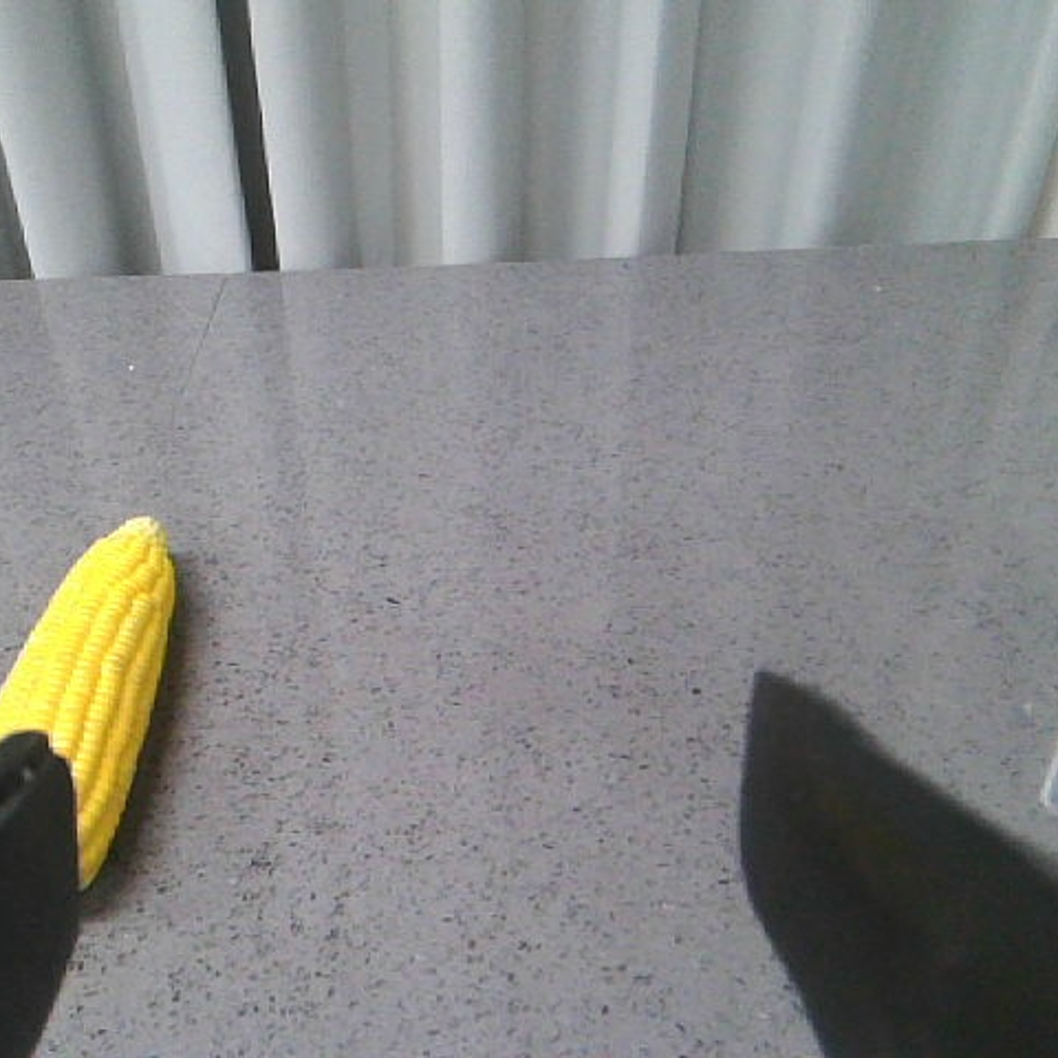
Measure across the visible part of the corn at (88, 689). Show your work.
Actual size ≈ 4.9 cm
Edge pixels: (18, 658), (150, 717)
Size in pixels = √((150 − 18)² + (717 − 658)²) = 145 px
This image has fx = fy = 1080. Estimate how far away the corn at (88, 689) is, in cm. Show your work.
Distance = focal length × actual size ÷ size in pixels = 1080 × 4.9 ÷ 145 = 36.5 cm
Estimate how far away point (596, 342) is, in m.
0.64
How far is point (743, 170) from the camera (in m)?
0.73
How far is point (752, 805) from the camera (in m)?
0.12
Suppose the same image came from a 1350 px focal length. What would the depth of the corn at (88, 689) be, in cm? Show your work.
Distance = focal length × actual size ÷ size in pixels = 1350 × 4.9 ÷ 145 = 45.6 cm
